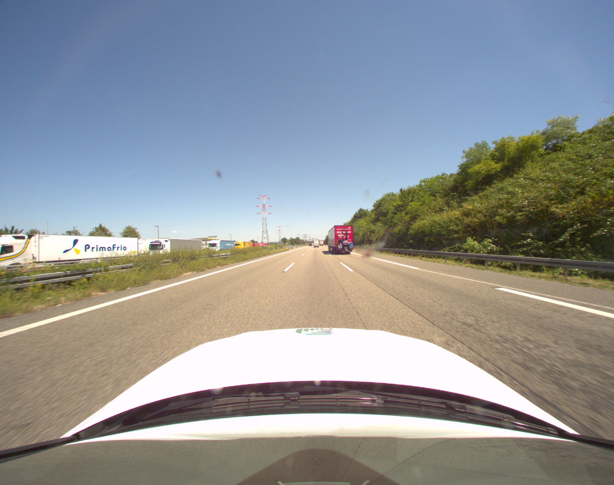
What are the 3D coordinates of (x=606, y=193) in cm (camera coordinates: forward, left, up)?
(1006, -1294, 207)

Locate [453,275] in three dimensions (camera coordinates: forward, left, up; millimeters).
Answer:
(10053, -6227, -1497)

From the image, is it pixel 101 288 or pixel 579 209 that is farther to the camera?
pixel 579 209

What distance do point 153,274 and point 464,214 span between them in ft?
75.8

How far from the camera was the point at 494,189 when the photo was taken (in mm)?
18964

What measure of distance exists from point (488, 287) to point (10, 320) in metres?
12.5

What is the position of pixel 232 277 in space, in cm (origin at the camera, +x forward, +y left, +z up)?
(1084, 374, -168)

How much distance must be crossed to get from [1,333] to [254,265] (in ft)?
41.5

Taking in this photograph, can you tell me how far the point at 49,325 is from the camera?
447 cm

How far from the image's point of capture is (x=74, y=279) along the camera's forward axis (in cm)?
768

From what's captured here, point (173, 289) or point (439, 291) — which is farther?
point (173, 289)

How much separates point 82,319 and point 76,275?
4401mm

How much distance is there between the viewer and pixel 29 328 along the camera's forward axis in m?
4.38

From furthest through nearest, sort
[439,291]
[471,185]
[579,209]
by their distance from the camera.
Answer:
[471,185] → [579,209] → [439,291]

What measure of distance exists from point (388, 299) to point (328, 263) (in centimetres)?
1123

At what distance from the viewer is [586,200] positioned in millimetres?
10742

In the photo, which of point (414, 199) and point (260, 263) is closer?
point (260, 263)

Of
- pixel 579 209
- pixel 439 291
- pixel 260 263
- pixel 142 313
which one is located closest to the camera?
pixel 142 313

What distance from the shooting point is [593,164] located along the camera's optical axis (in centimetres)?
1191

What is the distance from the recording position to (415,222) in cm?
2935

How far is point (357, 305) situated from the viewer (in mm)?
5582

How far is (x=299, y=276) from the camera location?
10.9 m

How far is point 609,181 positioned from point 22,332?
1906cm
